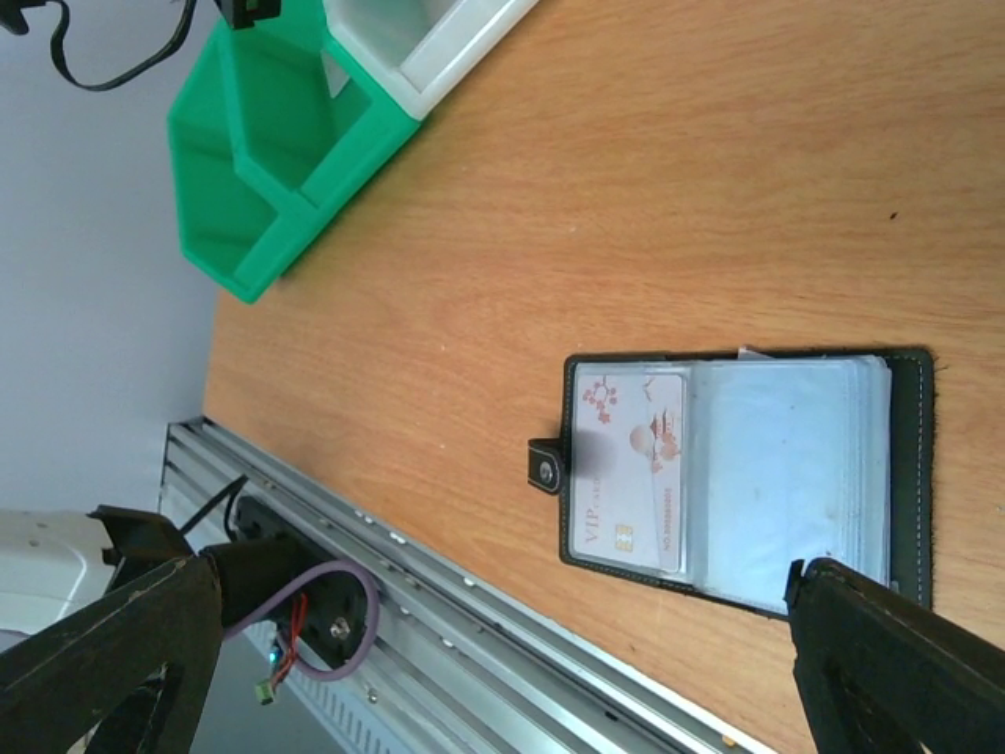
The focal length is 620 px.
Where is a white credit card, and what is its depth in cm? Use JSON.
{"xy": [630, 448], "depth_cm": 28.0}
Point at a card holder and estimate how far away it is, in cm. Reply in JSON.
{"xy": [913, 369], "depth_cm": 21.0}
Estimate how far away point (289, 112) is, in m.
0.456
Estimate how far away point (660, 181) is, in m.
0.285
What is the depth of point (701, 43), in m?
0.274
